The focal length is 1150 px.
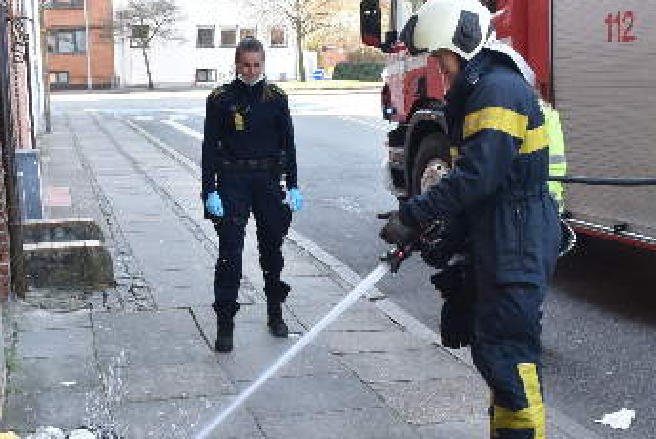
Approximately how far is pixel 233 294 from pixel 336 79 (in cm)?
5627

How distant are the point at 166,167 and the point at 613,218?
34.2 feet

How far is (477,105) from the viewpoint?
167 inches

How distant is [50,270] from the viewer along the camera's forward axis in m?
8.31

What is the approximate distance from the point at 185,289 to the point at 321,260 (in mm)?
1743

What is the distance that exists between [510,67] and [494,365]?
3.72 feet

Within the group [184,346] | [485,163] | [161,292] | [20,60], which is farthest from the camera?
[20,60]

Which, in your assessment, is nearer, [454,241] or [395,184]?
[454,241]

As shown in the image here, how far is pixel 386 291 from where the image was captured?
893cm

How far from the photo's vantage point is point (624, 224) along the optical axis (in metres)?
8.27

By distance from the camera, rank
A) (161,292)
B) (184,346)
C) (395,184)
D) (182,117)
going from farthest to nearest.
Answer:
(182,117) > (395,184) > (161,292) > (184,346)

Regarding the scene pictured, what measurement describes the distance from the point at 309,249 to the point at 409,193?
1.13 meters

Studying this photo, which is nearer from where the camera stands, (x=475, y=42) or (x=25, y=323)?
(x=475, y=42)

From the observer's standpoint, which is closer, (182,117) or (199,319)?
(199,319)

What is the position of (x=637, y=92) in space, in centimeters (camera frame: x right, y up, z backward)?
(217, 88, -798)

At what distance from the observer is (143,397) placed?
19.2ft

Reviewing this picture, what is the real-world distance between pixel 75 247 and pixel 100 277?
29cm

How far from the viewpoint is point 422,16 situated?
444 cm

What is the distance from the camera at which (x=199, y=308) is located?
793 centimetres

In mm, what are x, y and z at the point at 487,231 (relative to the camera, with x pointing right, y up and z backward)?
(602, -47, -4316)

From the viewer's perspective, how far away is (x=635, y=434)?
5.48 m

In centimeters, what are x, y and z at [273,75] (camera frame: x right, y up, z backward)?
(-290, 774, -6247)

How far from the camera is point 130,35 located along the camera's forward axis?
194ft
